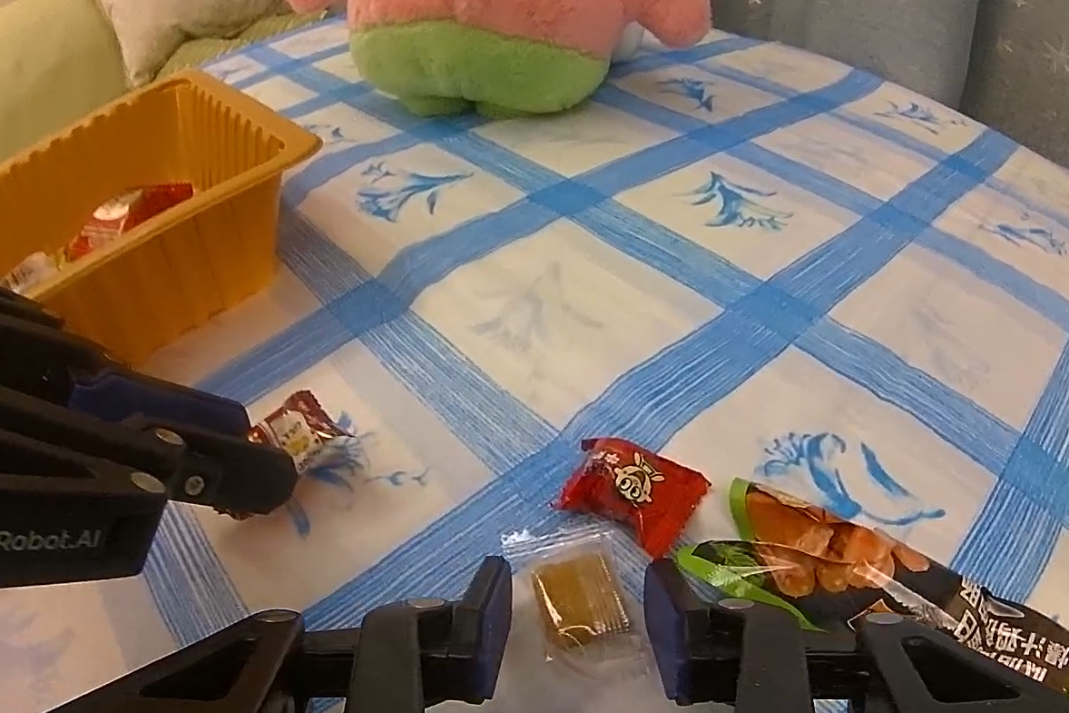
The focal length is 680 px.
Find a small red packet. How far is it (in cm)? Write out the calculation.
Position in the image: (622, 481)
Edges: (581, 465), (687, 521)
Size in the image = √((687 - 581)² + (521 - 465)²) = 120 px
Actual size ≈ 3.2 cm
Depth = focal length · actual size / size in the image = 680 · 3.2 / 120 = 18.1 cm
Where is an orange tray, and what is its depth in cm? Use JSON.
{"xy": [208, 252], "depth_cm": 22.9}
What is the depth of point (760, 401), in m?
0.215
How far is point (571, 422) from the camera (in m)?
0.211
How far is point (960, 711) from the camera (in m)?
0.061
